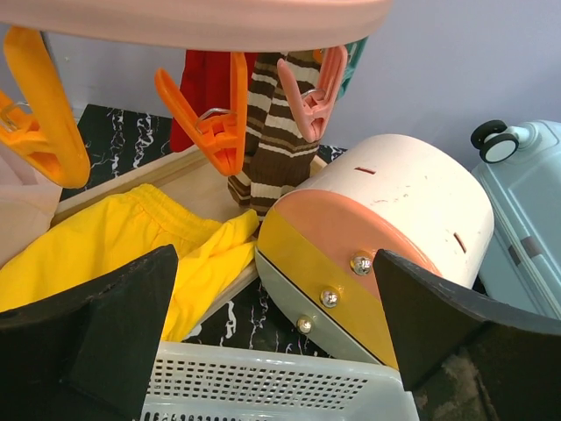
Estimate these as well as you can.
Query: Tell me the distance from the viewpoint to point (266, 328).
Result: about 19 inches
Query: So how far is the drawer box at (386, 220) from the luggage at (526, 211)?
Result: about 15 inches
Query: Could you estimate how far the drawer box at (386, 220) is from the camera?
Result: about 12 inches
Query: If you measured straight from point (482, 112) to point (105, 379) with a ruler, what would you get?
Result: about 32 inches
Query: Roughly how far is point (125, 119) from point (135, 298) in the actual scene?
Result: about 24 inches
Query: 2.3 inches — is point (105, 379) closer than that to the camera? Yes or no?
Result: no
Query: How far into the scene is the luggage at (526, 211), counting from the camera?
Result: about 21 inches
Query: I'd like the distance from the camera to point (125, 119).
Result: about 25 inches
